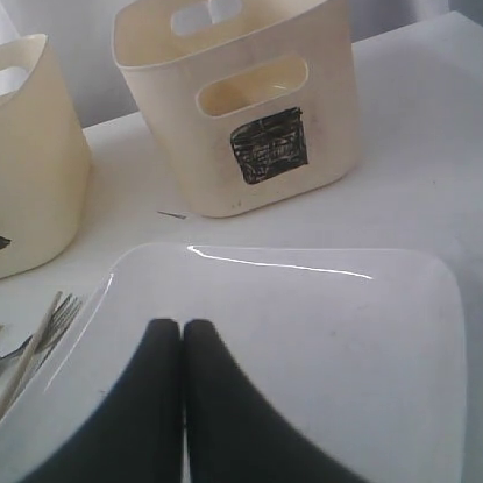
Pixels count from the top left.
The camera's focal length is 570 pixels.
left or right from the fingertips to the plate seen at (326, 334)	Right.
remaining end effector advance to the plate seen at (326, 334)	18.2 centimetres.
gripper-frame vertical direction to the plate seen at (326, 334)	Down.
